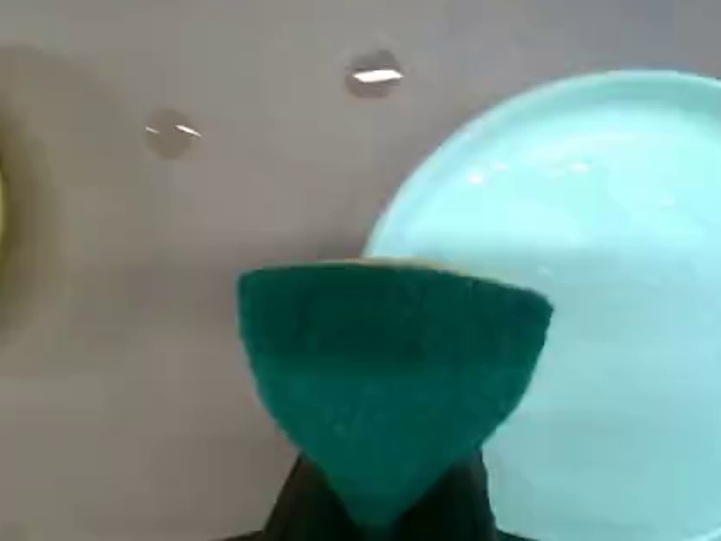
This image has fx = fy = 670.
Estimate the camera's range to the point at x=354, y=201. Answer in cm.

Approx. 23.2cm

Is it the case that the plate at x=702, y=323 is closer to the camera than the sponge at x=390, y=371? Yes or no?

No

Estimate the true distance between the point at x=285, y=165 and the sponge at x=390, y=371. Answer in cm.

Approx. 12.7cm

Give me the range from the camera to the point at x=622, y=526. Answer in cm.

Approx. 22.8cm

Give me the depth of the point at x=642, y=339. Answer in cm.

Approx. 22.0cm

